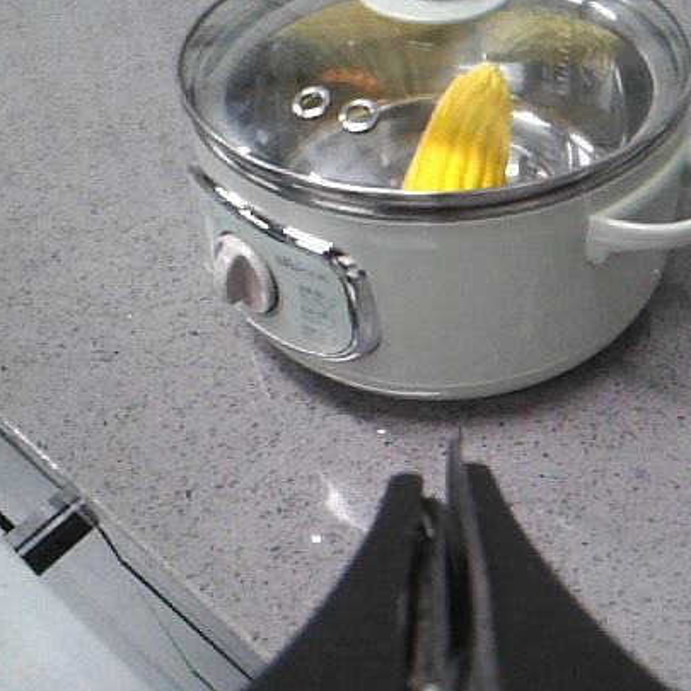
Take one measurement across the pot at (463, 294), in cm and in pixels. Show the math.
Actual span ≈ 22.6 cm
Opposite edges: (206, 239), (689, 87)
Apparent span = √((689 - 206)² + (239 - 87)²) = 506 px
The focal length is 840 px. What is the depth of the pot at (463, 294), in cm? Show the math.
Distance from the camera = focal length × actual span / apparent span = 840 × 22.6 / 506 = 37.5 cm
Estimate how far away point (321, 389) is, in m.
0.44
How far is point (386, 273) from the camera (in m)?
0.34
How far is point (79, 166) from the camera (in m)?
0.58
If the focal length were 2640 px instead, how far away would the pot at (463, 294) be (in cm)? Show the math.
Distance from the camera = focal length × actual span / apparent span = 2640 × 22.6 / 506 = 117.9 cm
